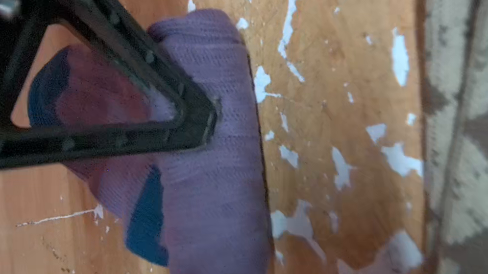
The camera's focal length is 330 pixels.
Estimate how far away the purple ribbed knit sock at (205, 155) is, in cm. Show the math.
True span ≈ 4.1 cm
Opposite edges: (156, 161), (261, 150)
Span in pixels = sqrt((261 - 156)^2 + (161 - 150)^2) = 106 px
Depth = focal length * true span / span in pixels = 330 * 4.1 / 106 = 12.8 cm
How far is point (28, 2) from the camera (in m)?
0.084
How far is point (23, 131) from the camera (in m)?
0.083
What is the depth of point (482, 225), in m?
0.084
